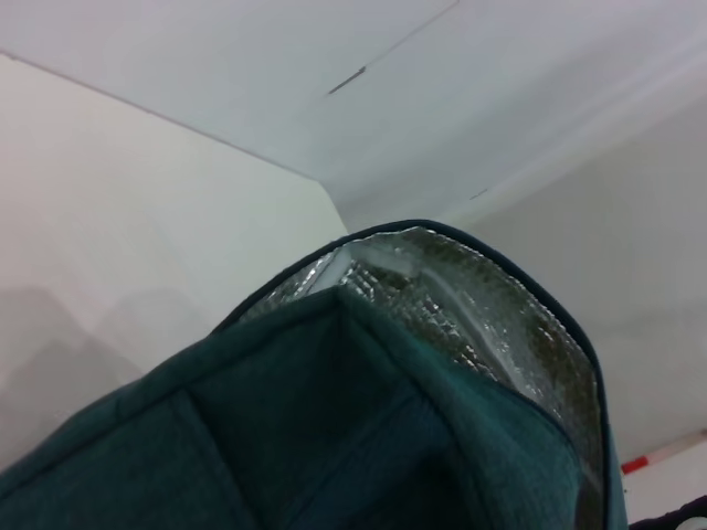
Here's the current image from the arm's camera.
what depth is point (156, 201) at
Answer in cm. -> About 46.3 cm
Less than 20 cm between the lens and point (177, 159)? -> No
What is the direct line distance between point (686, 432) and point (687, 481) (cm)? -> About 10.0 cm
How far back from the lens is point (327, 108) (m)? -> About 0.642 m
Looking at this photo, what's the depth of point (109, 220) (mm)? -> About 402 mm
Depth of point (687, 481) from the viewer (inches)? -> About 52.7 in
